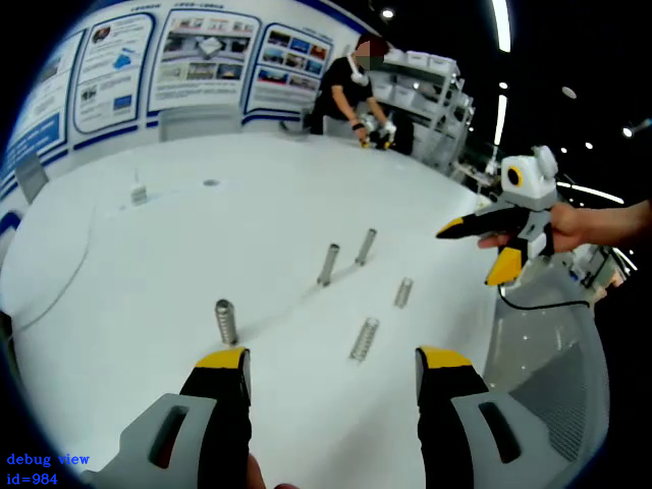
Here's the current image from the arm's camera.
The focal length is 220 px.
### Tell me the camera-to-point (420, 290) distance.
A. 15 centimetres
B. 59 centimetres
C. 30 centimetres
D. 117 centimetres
C

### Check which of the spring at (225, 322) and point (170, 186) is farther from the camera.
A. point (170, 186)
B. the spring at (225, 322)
A

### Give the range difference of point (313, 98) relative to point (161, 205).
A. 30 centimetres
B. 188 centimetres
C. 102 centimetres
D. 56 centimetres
B

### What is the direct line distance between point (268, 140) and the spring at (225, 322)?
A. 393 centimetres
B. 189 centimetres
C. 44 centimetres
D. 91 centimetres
D

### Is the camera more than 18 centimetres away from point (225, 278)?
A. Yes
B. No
A

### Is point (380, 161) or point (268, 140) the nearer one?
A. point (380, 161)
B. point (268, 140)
B

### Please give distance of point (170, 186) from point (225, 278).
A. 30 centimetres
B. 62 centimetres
A

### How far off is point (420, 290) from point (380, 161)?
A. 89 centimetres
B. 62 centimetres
A

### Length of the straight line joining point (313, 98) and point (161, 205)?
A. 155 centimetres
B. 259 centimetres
B

